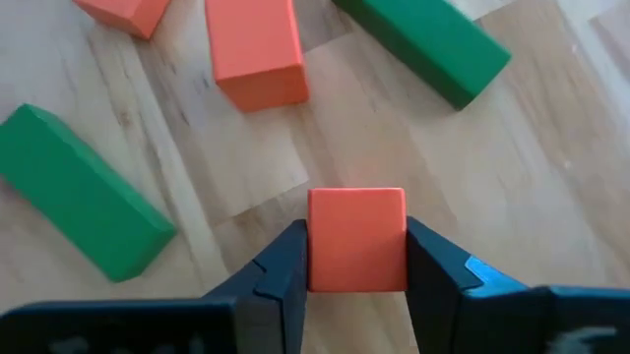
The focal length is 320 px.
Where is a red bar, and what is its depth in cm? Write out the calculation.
Position in the image: (254, 51)
Opposite edges: (211, 59), (300, 44)
Apparent size = √((300 − 211)² + (59 − 44)²) = 90 px
Actual size ≈ 3.0 cm
Depth = focal length × actual size / apparent size = 320 × 3.0 / 90 = 10.7 cm
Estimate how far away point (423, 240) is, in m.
0.087
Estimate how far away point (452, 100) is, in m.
0.129
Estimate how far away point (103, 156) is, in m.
0.135
